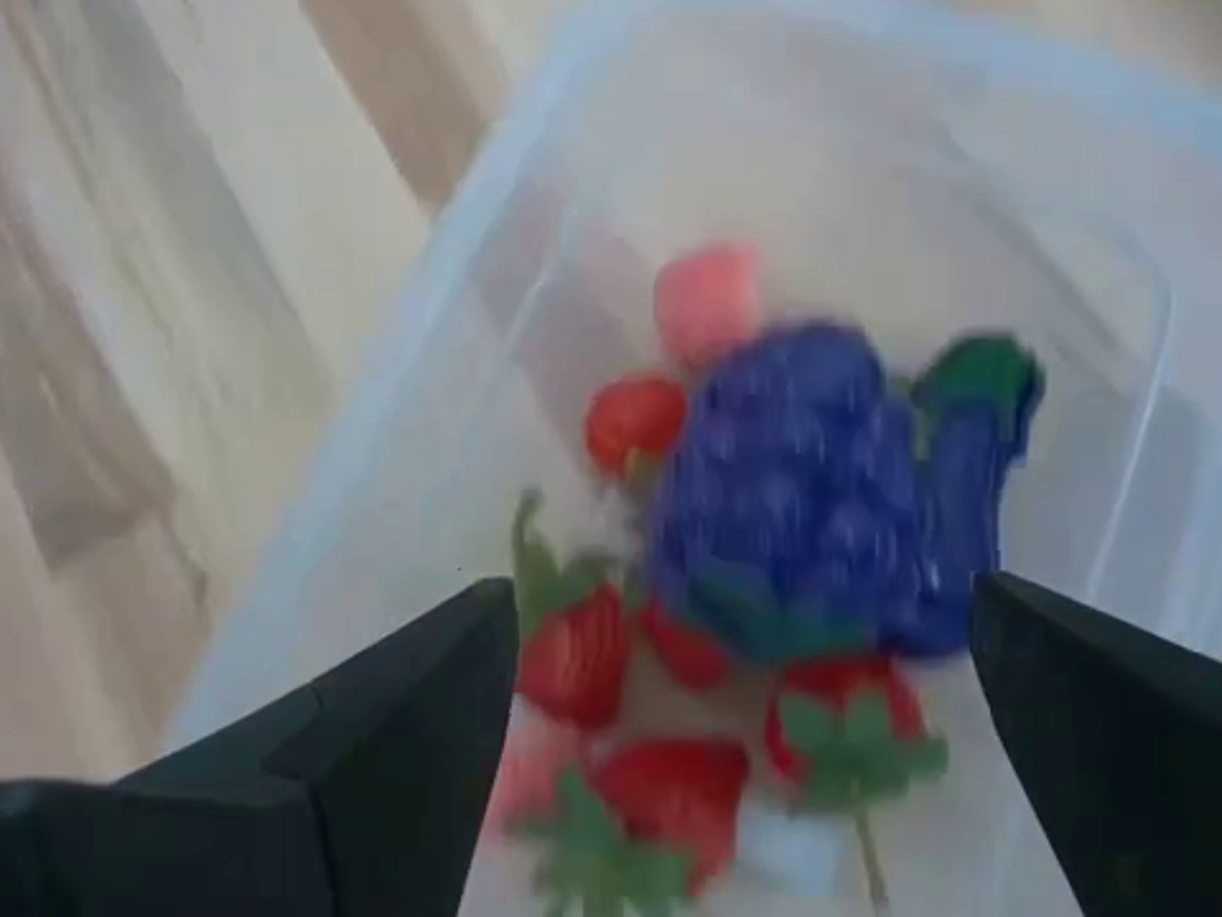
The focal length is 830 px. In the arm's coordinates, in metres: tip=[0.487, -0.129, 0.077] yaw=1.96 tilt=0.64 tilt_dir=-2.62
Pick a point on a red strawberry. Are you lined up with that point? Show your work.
Red strawberry: at (668, 780)
Where the gripper would land, going straight down: (747, 630)
Gap right in the picture ≈ -0.017 m
Gap up in the picture ≈ -0.028 m
Picture right, in the arm's axes = (cos(yaw), sin(yaw)) = (cos(1.96), sin(1.96)) = (-0.379, 0.925)
Picture up, in the arm's axes = (-sin(yaw), cos(yaw)) = (-0.925, -0.379)
Move = gap right × picture right + gap up × picture up = -0.017 × (-0.379, 0.925) + (-0.028) × (-0.925, -0.379) = (0.032, -0.005) m
New position = tip + move = (0.487, -0.129) + (0.032, -0.005) = (0.519, -0.134) m
Length of the move = √(0.032² + (-0.005)²) = 0.032 m
Lined up (within 0.02 m)? 0.032 ≥ 0.02, so no
